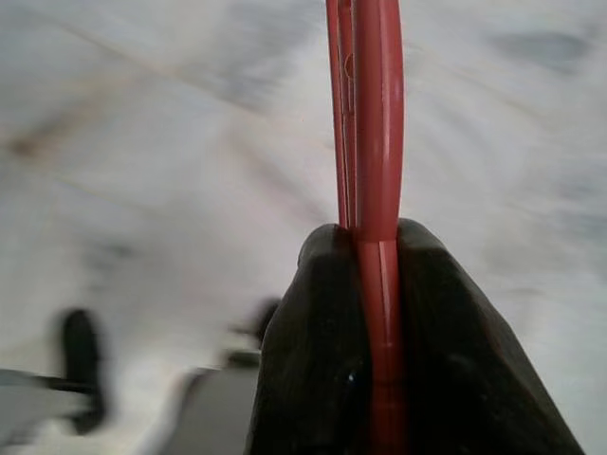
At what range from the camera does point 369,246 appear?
2.84 inches

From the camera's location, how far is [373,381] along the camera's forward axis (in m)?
0.059

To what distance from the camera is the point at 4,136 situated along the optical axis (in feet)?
2.427

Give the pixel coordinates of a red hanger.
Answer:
(365, 114)

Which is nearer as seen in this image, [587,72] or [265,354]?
[265,354]

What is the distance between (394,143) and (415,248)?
0.065 ft

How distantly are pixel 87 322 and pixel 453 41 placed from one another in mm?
823

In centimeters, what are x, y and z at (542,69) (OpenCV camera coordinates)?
(46.9, -30.3, 74.6)

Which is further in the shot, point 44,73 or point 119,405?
point 44,73

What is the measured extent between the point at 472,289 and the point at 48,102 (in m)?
0.898

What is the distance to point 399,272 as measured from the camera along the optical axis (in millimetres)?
71

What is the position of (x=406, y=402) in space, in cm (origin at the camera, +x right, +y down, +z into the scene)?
(1.7, 3.0, 6.4)

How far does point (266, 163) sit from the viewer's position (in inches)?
24.68

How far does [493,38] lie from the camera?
0.745 m

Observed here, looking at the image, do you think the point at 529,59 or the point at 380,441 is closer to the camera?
the point at 380,441

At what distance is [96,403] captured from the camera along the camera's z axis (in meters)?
0.589

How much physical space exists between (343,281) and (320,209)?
1.811 ft

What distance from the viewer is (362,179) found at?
71 mm
